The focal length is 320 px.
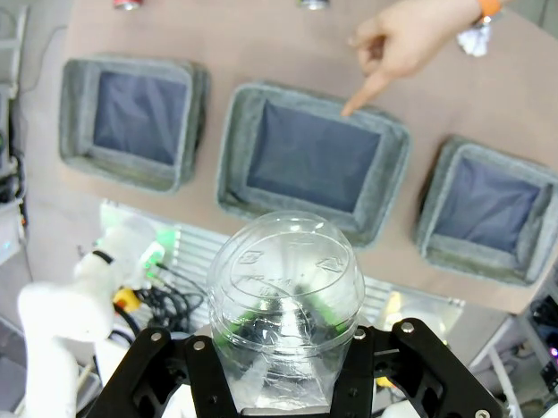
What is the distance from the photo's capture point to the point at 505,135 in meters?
0.50

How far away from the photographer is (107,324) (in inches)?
21.90

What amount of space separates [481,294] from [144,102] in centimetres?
82.2

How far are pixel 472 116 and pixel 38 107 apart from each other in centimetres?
215.4

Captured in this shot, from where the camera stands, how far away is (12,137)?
65.70 inches

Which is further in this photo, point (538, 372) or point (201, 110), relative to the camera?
point (538, 372)

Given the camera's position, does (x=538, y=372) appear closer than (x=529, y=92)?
No

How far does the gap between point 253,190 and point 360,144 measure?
0.695ft

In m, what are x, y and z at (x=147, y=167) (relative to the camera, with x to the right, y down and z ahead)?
(-0.264, -0.084, 0.617)

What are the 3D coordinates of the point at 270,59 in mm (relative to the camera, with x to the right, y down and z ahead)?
(-14, -255, 519)

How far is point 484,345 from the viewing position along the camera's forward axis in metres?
1.72

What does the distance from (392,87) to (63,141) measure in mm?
631

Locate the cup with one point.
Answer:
[284,289]

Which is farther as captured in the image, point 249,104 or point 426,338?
point 249,104

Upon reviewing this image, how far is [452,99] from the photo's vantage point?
0.49 metres

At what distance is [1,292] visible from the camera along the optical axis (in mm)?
2347

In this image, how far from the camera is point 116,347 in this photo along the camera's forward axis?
91.4 centimetres

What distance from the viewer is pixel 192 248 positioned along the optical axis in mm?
851
